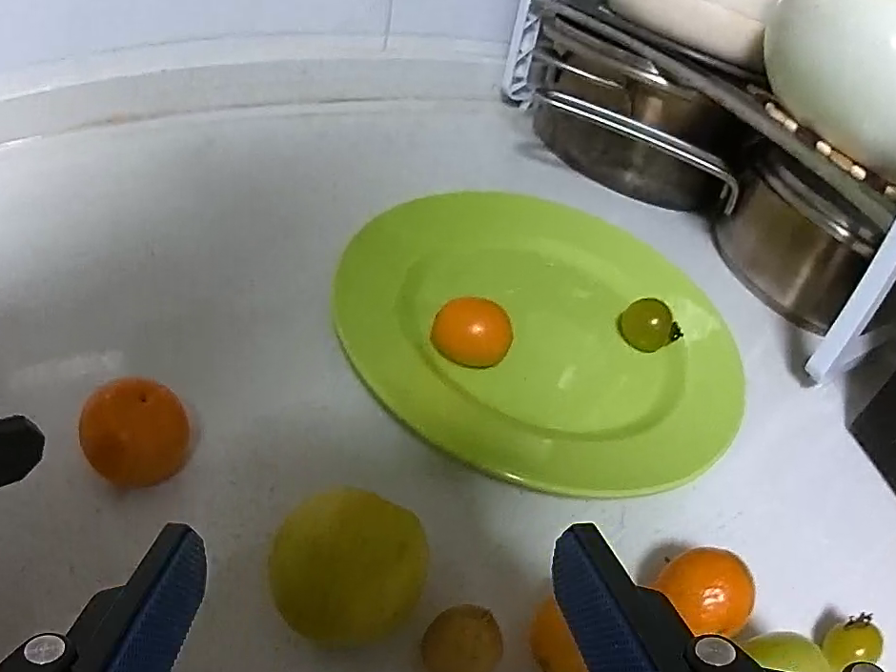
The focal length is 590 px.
Q: Is the green fruit near (347, 555) too wide to fit between gripper fingers that open to 0.86 inches?
[1] No [2] Yes
A: 2
Q: Would a robot that picked up the green fruit near (347, 555) and carried it to the green plate near (574, 413) need to move it farther from the camera or closer to the camera?
[1] closer [2] farther
A: 2
Q: I need the green fruit near (347, 555) at the green plate near (574, 413). Do I move it left or right in the picture?
[1] left [2] right
A: 2
Q: Looking from the green fruit near (347, 555) in the image, is the green plate near (574, 413) up or down?
[1] down [2] up
A: 2
